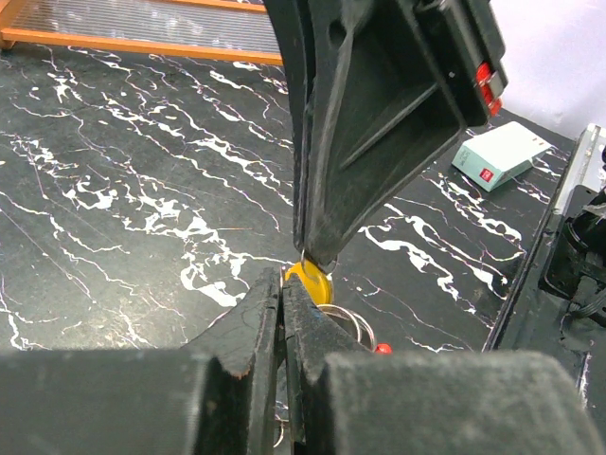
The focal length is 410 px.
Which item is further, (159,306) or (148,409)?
(159,306)

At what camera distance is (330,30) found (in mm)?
139

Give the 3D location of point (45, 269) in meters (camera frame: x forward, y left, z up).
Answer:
(0.288, 0.187, -0.031)

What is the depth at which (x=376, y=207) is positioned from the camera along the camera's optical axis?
162mm

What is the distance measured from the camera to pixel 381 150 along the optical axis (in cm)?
16.1

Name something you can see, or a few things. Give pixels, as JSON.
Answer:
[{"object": "yellow-gold key", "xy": [311, 282]}]

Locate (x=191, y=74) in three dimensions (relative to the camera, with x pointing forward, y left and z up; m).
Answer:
(0.512, 0.140, 0.193)

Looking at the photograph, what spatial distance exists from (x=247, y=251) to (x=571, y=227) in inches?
12.94

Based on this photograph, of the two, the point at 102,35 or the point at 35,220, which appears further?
the point at 102,35

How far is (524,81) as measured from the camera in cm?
64.9

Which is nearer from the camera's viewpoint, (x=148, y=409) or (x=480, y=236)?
(x=148, y=409)

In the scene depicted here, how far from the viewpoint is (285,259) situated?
34.1cm

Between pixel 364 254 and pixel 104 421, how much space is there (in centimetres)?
34.1

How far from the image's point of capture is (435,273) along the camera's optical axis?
36.4cm

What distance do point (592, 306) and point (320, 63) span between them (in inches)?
13.02

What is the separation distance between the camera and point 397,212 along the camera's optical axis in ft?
1.344

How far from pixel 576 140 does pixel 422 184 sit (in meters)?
0.365

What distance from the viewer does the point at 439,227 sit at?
409mm
